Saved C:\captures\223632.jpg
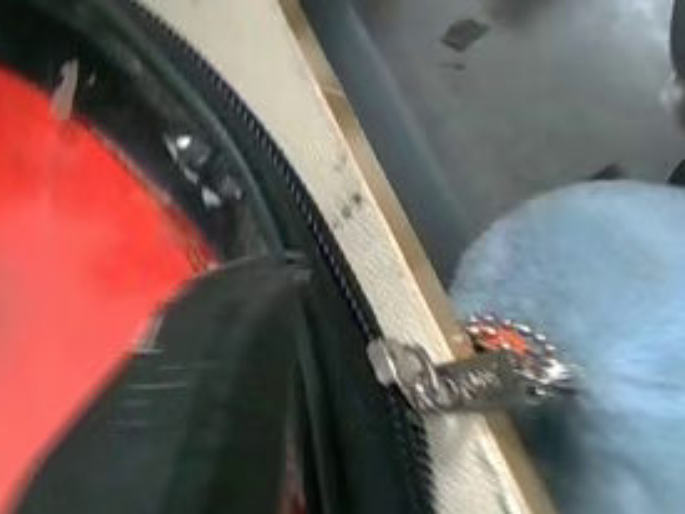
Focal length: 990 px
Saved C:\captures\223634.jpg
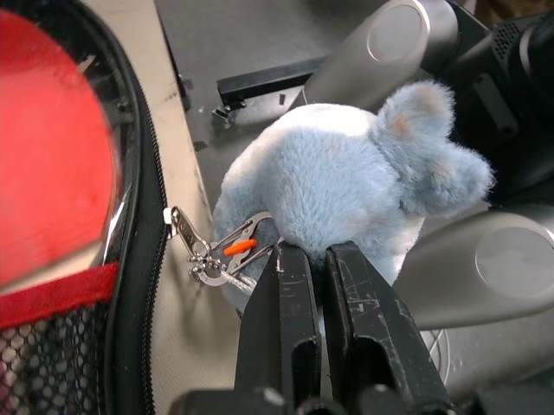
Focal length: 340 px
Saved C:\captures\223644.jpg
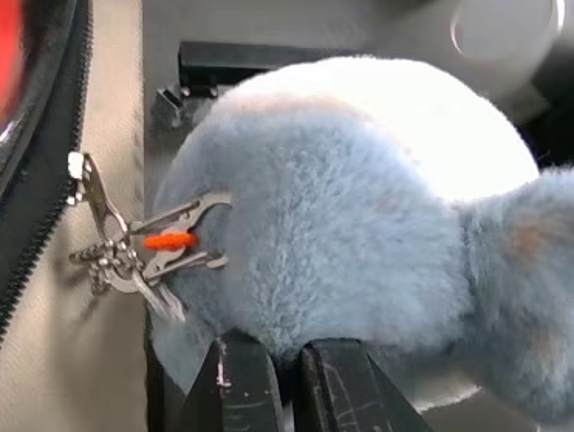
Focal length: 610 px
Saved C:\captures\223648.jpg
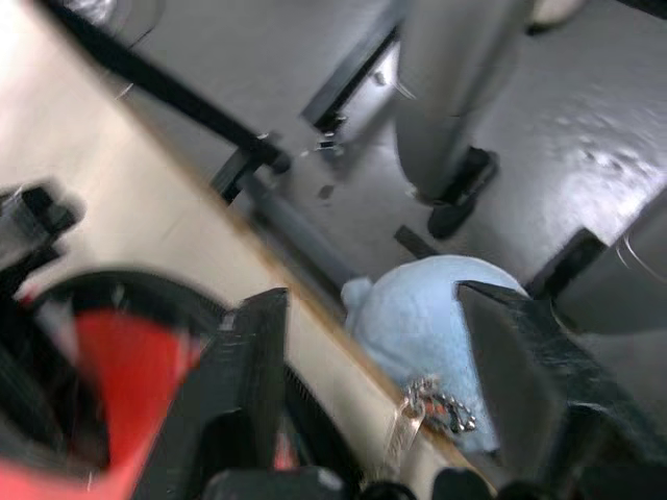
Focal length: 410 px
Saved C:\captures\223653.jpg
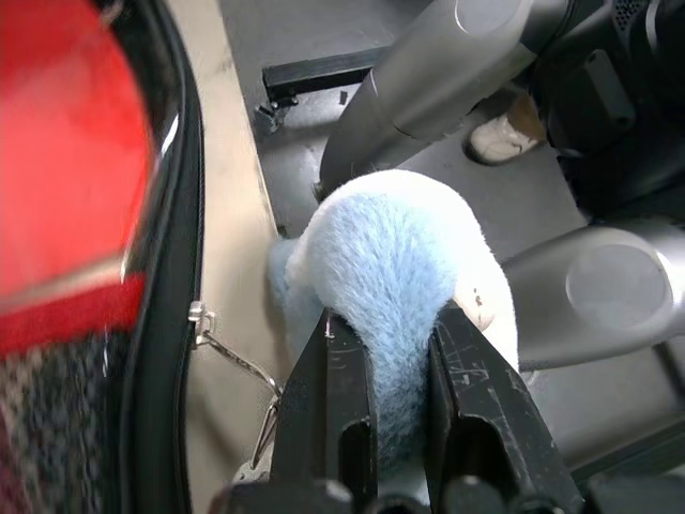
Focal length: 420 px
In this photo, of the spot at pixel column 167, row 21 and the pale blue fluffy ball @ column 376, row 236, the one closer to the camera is the pale blue fluffy ball @ column 376, row 236.
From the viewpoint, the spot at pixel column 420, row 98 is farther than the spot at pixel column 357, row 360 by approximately 314 mm.
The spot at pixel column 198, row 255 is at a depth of 129 mm.
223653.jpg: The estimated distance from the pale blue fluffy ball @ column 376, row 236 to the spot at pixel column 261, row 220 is 78 mm.
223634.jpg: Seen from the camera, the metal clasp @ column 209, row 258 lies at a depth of 112 mm.
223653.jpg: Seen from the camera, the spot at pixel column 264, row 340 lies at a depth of 133 mm.
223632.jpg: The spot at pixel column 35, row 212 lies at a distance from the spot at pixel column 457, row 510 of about 80 mm.
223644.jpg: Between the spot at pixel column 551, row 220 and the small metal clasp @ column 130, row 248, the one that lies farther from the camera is the small metal clasp @ column 130, row 248.
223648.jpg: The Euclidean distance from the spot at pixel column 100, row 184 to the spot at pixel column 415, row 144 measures 315 mm.
